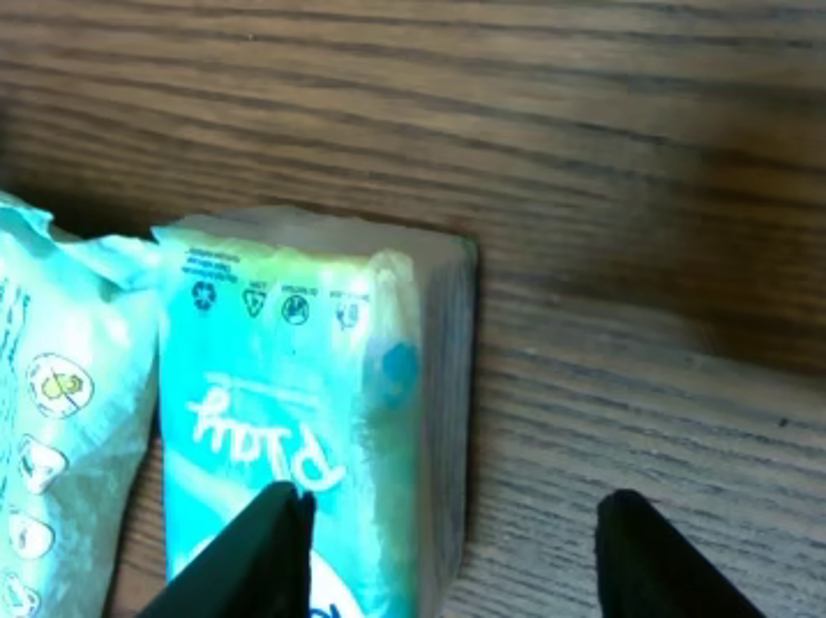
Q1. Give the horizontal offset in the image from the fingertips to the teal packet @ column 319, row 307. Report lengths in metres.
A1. Left by 0.023 metres

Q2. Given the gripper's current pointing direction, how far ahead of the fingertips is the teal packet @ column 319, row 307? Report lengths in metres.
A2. 0.025 metres

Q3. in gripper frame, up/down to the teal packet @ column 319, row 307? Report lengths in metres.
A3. Up by 0.017 metres

